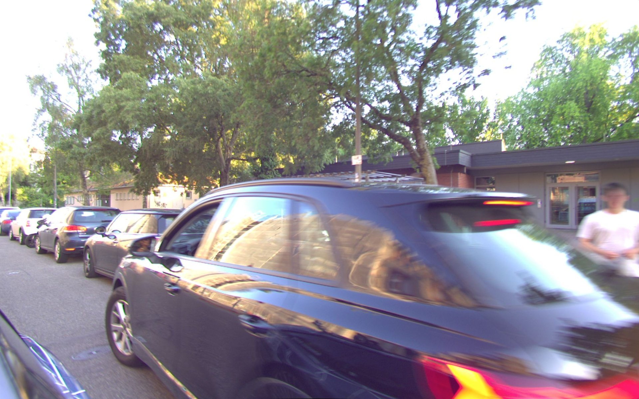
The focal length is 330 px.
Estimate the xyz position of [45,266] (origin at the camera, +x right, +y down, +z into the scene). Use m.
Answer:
(-6.58, 1.62, 8.12)

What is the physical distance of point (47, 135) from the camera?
26.9 metres

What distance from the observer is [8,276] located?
6941mm

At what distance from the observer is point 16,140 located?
6342cm

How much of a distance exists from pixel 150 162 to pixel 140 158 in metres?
0.84

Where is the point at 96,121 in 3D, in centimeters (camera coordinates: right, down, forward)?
(-1037, -355, 1576)

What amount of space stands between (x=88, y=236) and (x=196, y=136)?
6535 millimetres

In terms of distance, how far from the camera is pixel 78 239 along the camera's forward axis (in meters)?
8.44

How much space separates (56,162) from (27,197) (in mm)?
37798

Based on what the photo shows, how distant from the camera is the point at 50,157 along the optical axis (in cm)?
2518

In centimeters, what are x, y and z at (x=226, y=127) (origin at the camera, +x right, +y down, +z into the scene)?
(-403, -314, 1510)

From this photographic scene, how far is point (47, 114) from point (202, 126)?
24.7 m

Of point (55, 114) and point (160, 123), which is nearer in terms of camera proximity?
point (160, 123)

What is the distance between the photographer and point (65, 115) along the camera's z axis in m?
25.4

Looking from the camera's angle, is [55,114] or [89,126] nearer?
[89,126]

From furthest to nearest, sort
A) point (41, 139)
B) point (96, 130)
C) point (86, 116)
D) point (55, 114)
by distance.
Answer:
point (41, 139) > point (55, 114) > point (96, 130) > point (86, 116)

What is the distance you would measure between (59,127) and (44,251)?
20231mm

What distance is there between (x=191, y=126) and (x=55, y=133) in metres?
18.9

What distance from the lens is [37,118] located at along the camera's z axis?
27.8 metres

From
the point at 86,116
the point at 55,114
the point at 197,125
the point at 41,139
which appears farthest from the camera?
the point at 41,139

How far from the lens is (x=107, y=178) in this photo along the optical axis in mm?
30834

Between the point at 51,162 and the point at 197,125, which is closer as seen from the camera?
the point at 197,125

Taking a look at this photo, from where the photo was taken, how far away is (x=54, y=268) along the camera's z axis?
7.83 metres
